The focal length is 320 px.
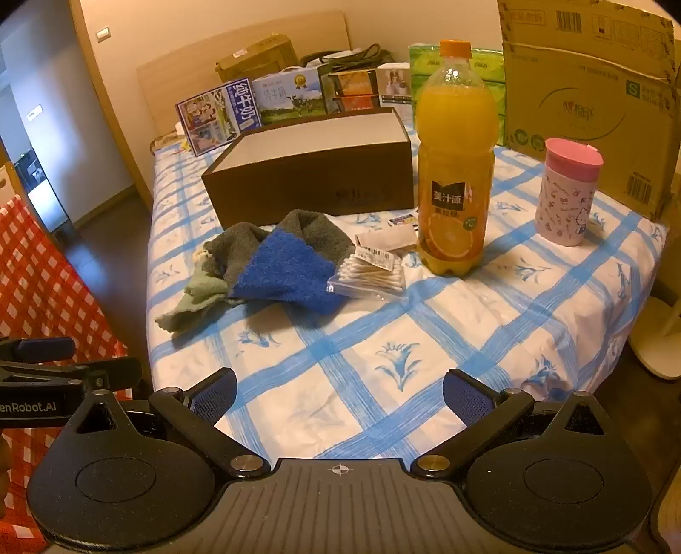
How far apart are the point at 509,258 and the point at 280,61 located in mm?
1666

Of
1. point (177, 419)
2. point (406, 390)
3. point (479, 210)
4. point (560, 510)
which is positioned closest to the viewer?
point (560, 510)

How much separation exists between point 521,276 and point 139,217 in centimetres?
254.3

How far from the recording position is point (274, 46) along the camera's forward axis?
1.313m

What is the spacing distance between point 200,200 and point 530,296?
69.3 cm

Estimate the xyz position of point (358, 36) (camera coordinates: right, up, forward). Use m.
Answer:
(0.113, 1.641, 1.547)

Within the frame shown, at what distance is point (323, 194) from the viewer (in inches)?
19.18

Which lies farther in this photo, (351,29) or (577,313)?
(351,29)

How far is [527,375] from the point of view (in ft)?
0.846

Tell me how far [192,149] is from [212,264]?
2.751 feet

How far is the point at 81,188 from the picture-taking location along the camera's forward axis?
85.32 inches

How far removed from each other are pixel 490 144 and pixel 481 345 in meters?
0.202

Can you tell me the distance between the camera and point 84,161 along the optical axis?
204.0 centimetres

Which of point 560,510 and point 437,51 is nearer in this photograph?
point 560,510

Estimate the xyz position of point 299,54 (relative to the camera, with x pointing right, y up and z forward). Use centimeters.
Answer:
(-25.6, 148.4, 155.7)

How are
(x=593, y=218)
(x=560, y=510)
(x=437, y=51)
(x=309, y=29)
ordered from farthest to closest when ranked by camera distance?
(x=309, y=29) > (x=437, y=51) > (x=593, y=218) > (x=560, y=510)

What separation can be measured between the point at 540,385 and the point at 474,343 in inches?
3.31

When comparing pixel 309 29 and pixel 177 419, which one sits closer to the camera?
pixel 177 419

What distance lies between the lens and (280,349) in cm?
34.1

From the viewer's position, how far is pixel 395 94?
2.586 ft

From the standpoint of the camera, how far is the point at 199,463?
0.189 feet

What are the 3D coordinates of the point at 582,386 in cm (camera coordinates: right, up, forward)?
(29.6, -11.4, 29.3)

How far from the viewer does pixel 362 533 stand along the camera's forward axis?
0.139 ft
